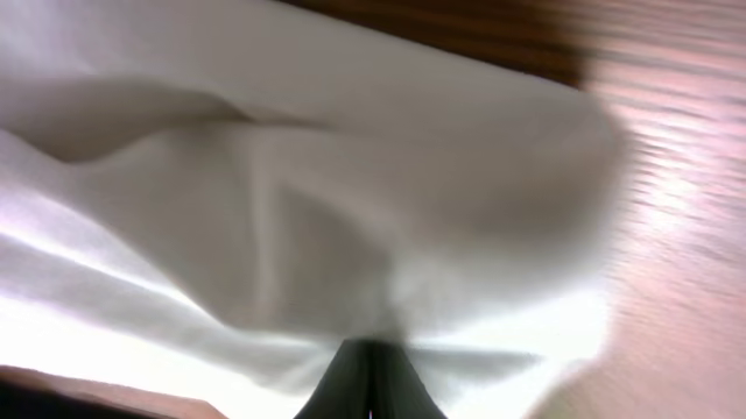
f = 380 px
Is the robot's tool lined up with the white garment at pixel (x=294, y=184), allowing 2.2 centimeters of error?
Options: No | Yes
No
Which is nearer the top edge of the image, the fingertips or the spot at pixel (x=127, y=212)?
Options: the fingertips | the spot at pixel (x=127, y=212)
the spot at pixel (x=127, y=212)
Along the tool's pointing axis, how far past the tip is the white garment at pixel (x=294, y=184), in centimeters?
0.6 centimeters
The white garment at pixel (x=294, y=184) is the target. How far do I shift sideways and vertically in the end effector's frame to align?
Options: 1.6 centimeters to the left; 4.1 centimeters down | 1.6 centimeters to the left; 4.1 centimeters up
1.6 centimeters to the left; 4.1 centimeters up
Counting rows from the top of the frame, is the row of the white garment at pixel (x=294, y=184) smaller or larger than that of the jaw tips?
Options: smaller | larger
smaller
